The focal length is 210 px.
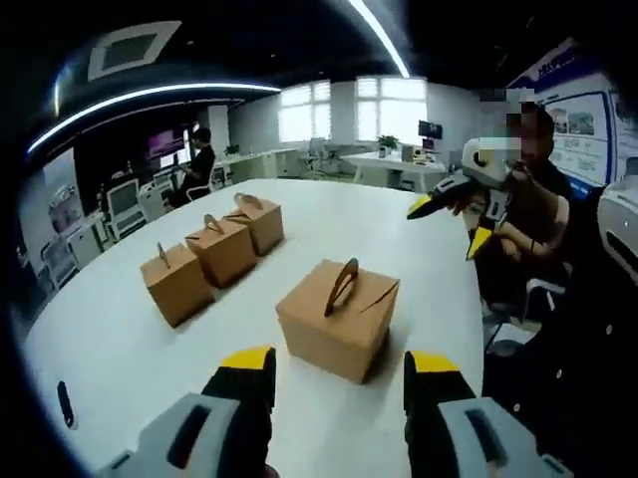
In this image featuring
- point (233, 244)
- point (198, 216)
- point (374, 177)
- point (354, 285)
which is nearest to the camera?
point (354, 285)

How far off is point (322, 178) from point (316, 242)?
14.508 feet

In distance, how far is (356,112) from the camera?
4018 millimetres

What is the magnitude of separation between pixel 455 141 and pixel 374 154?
2535 millimetres

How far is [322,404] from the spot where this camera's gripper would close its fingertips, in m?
0.12

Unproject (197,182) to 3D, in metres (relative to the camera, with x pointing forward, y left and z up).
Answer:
(1.877, 1.526, 0.832)

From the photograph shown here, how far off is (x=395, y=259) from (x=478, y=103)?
504.3 cm

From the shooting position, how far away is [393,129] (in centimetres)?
396.1

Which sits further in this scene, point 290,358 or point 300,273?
point 300,273

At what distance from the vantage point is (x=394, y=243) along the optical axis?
46.2 cm

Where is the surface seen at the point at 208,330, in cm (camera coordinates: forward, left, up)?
(25.4, 18.4, -10.6)

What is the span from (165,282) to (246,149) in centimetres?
665.8

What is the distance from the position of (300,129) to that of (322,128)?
625mm

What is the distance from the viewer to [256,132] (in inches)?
199.70

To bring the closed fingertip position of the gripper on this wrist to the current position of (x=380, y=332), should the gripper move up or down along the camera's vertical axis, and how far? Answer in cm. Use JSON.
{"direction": "down", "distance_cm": 2.0}

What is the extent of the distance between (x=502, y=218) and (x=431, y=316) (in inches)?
6.90

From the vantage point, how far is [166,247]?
0.47 m

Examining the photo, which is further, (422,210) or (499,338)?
(499,338)

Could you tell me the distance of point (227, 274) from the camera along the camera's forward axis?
33.6 centimetres

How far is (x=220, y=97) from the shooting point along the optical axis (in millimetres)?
3768

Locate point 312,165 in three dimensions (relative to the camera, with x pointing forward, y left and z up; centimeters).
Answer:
(461.8, 52.5, 215.6)

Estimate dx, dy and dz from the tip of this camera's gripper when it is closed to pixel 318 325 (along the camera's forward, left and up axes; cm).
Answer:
(4.9, 1.1, -0.8)

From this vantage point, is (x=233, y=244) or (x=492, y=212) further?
(x=233, y=244)

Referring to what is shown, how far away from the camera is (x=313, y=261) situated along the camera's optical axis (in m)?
0.41

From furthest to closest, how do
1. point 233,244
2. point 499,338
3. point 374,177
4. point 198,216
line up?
point 374,177, point 198,216, point 499,338, point 233,244

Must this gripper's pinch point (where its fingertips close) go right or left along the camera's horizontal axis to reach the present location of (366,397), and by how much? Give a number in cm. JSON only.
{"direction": "right", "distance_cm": 3.6}

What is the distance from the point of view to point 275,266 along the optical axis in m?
0.39
